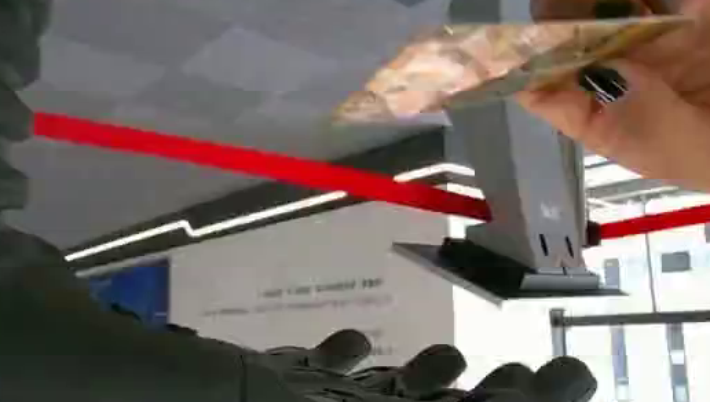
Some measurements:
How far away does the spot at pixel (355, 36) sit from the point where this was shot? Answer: 2.31 m
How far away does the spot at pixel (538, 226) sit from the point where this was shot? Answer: 1.17 m
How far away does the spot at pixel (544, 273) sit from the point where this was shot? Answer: 1.11 m
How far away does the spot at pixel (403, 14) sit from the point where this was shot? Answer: 2.16 m
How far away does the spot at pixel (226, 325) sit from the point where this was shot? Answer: 4.13 m
